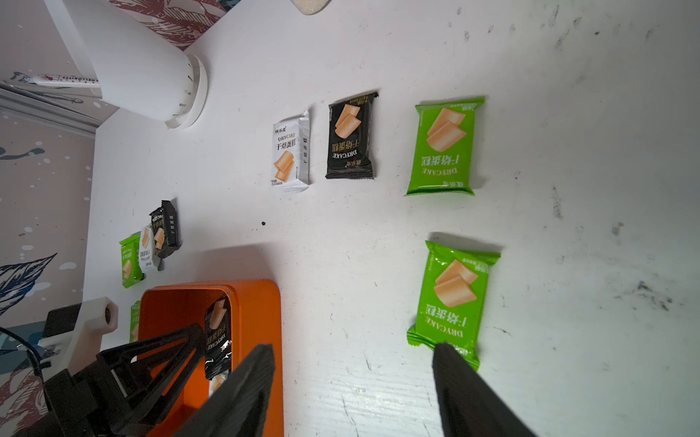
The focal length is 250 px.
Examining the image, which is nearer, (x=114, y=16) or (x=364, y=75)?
(x=364, y=75)

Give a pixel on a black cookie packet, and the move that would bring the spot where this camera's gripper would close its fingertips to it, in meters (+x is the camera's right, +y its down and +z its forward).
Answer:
(218,336), offset (-0.144, 0.071, 0.172)

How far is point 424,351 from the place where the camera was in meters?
0.201

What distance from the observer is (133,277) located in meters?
0.423

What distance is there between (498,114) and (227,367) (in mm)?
332

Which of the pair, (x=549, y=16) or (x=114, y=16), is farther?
(x=114, y=16)

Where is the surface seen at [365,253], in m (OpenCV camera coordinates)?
(0.014, 0.033, 0.234)

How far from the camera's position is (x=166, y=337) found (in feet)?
0.826

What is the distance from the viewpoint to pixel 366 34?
0.259 m

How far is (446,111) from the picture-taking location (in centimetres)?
19.7

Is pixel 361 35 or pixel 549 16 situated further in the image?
pixel 361 35

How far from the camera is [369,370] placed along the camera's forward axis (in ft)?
0.725

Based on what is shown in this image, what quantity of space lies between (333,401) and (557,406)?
0.579 ft

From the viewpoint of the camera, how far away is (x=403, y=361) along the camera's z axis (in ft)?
0.682

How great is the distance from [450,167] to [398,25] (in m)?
0.153

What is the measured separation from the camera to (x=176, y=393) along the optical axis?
9.52 inches

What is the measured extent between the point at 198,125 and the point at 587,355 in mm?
513

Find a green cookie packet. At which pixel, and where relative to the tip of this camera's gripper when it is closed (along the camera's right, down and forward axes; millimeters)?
[452,298], offset (75, 6, 87)

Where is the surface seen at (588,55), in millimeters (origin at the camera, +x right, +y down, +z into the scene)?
(165, -104, 170)
